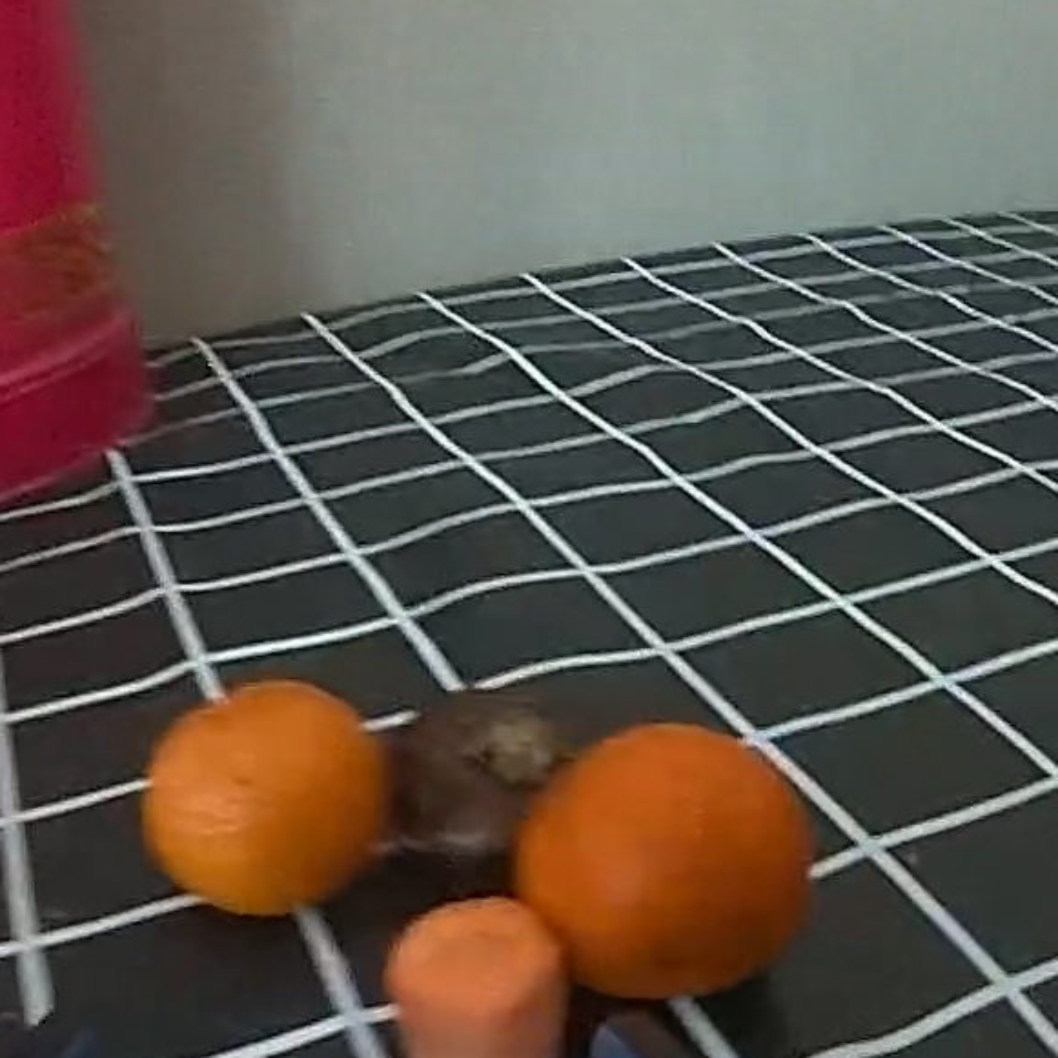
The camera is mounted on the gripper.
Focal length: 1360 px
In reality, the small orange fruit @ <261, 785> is 3.7cm wide.
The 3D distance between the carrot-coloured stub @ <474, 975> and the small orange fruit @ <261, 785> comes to 4.9cm.
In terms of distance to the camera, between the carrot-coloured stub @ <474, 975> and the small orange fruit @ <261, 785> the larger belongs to the small orange fruit.
